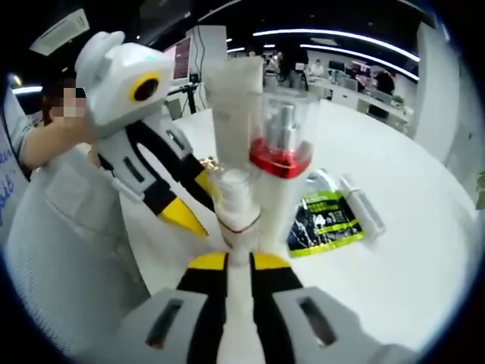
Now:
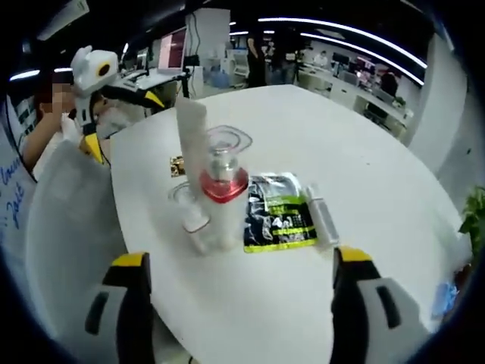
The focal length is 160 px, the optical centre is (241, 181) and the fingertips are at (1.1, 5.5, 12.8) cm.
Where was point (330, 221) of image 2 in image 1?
[373, 210]
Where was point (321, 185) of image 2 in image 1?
[354, 177]
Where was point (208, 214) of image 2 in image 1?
[260, 206]
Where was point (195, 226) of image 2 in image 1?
[243, 222]
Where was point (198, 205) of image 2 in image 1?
[247, 194]
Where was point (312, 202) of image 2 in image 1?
[351, 194]
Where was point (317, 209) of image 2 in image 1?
[358, 201]
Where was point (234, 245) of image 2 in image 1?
[279, 251]
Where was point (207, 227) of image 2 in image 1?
[257, 223]
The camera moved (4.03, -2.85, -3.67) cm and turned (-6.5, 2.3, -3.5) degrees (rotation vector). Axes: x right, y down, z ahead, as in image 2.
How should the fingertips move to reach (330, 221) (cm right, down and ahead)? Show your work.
Match in image 1: (373, 210)
Lens distortion: too large to triangulate
Depth by eye ≈ 21.6 cm
Right of the camera ≈ 14.1 cm
Down from the camera ≈ 6.3 cm
From the fingertips = (right, down, depth) - fingertips = (14.1, 6.3, 21.6) - (1.1, 5.5, 12.8) = (13.0, 0.8, 8.8) cm
Is that point where the fingertips would close? no
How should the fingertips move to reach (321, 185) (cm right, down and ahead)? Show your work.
Match in image 1: (354, 177)
Lens distortion: too large to triangulate
Depth by eye ≈ 30.4 cm
Right of the camera ≈ 16.9 cm
Down from the camera ≈ 0.9 cm
From the fingertips = (right, down, depth) - fingertips = (16.9, 0.9, 30.4) - (1.1, 5.5, 12.8) = (15.8, -4.6, 17.6) cm
Is that point where the fingertips would close? no
